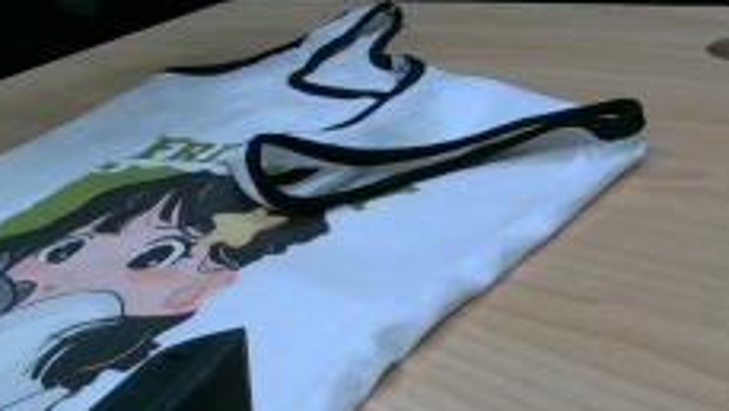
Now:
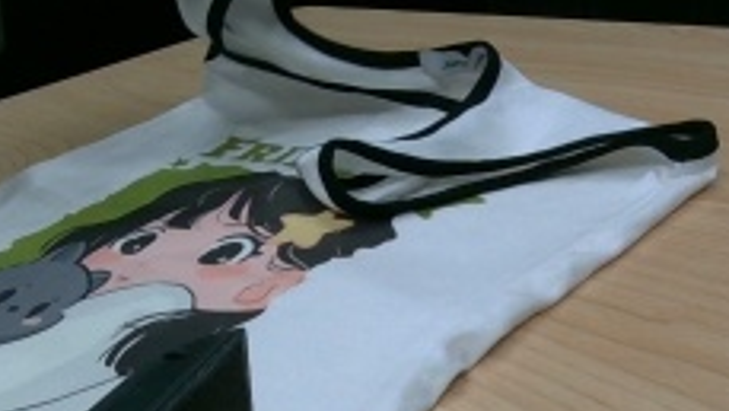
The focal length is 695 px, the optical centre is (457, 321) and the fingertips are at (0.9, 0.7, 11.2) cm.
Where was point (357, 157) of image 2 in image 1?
[285, 151]
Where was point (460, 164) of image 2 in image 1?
[390, 151]
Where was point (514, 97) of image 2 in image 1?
[443, 83]
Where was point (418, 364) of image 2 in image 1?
[349, 358]
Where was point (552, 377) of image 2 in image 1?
[483, 363]
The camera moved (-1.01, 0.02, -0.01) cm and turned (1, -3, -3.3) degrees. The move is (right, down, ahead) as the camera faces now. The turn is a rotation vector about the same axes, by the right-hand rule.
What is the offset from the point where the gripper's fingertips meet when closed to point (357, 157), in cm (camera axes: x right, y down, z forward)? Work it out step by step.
In image 1: (285, 151)
Lens distortion: small
Corrected for the turn = (285, 151) rotated by (-1, 3, 3.3) degrees = (333, 157)
Parallax in x = 333 − 357 = -24 px
Pixels from centre = 333 − 457 = -124 px
Depth = (focal length × move right − pixels from centre × move ahead) ÷ parallax = (695 × (-1.01) − (-124) × (-0.01)) ÷ (-24) = (-701.95 − 1.24) ÷ (-24) = -703.19 ÷ (-24) = 29.3 cm
Right of the camera = (x − centre x) × depth ÷ focal length = (357 − 457) × 29.3 ÷ 695 = -4.2 cm
Down from the camera = (y − centre y) × depth ÷ focal length = (157 − 321) × 29.3 ÷ 695 = -6.9 cm
From the fingertips = (right, down, depth) − fingertips = (-4.2, -6.9, 29.3) − (0.9, 0.7, 11.2) = (-5.1, -7.6, 18.1) cm
Would closing now pinch that exact spot? no
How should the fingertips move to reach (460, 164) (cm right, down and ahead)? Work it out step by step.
In image 1: (390, 151)
Lens distortion: small
Corrected for the turn = (390, 151) rotated by (-1, 3, 3.3) degrees = (436, 162)
Parallax in x = 436 − 460 = -24 px
Pixels from centre = 436 − 457 = -21 px
Depth = (focal length × move right − pixels from centre × move ahead) ÷ parallax = (695 × (-1.01) − (-21) × (-0.01)) ÷ (-24) = (-701.95 − 0.21) ÷ (-24) = -702.16 ÷ (-24) = 29.3 cm
Right of the camera = (x − centre x) × depth ÷ focal length = (460 − 457) × 29.3 ÷ 695 = 0.1 cm
Down from the camera = (y − centre y) × depth ÷ focal length = (164 − 321) × 29.3 ÷ 695 = -6.6 cm
From the fingertips = (right, down, depth) − fingertips = (0.1, -6.6, 29.3) − (0.9, 0.7, 11.2) = (-0.8, -7.3, 18.1) cm
Would closing now pinch that exact spot? no
